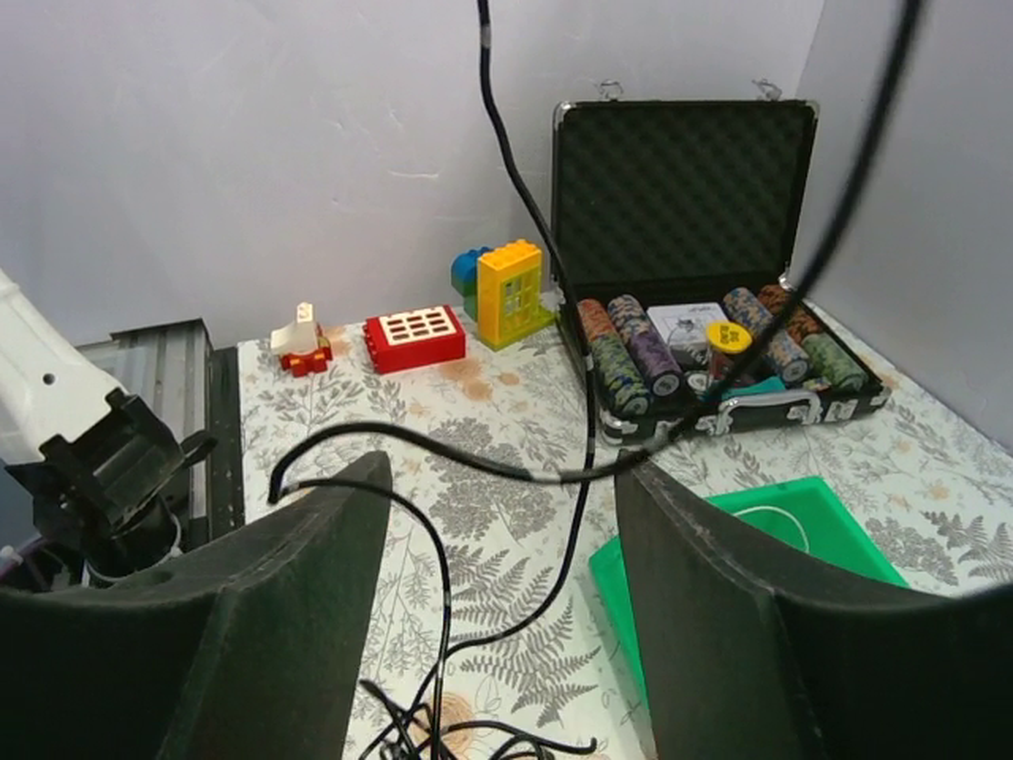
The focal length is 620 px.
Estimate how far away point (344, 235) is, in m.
0.720
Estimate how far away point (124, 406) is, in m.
0.396
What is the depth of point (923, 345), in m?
0.667
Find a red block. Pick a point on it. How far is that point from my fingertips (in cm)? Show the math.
Where the fingertips would meet: at (501, 467), depth ~ 14.9 cm
Red block: at (428, 336), depth ~ 66.0 cm
Ahead = object depth - fingertip depth = 66.0 - 14.9 = 51.1 cm
Right of the fingertips ~ -8.2 cm
Down from the fingertips ~ -7.3 cm
Total distance = sqrt(ahead**2 + right**2 + down**2) = sqrt(51.1**2 + (-8.2)**2 + (-7.3)**2) = 52.3 cm
